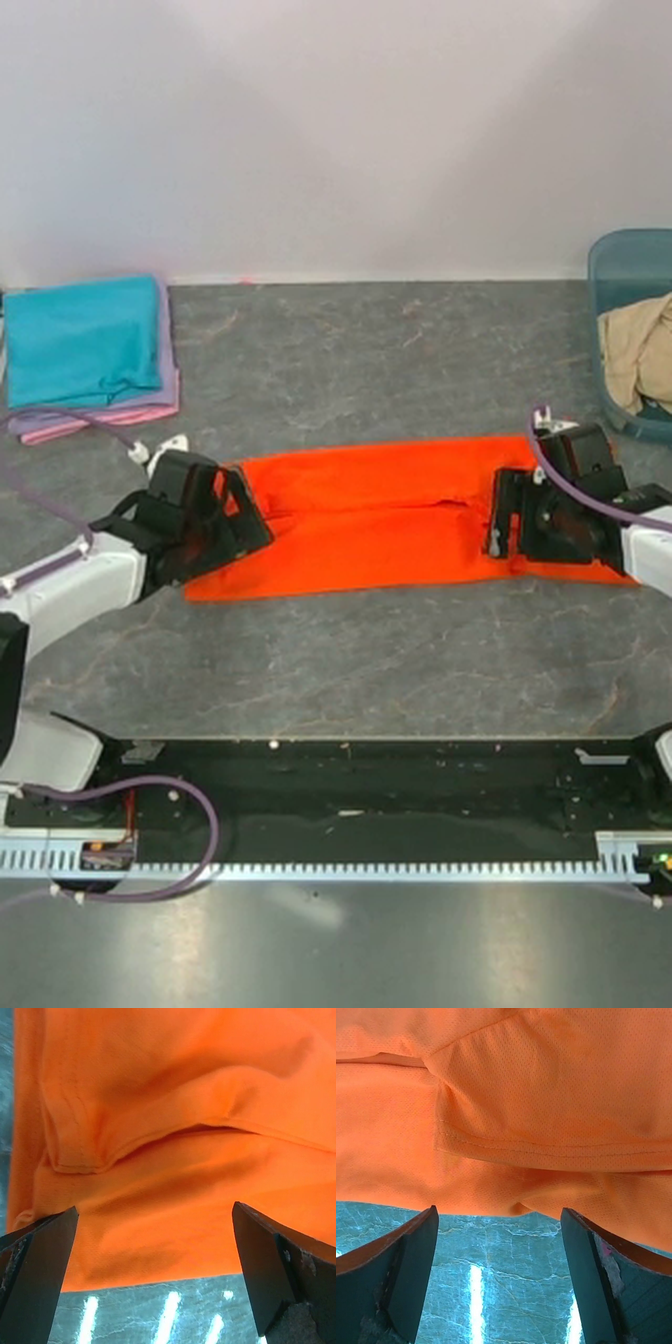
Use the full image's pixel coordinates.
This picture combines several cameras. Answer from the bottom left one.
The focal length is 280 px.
Prompt: Give the distance from the end effector fingertips to the orange shirt near (209, 1148).
A: 5.0 cm
B: 9.7 cm
C: 18.6 cm
Response: A

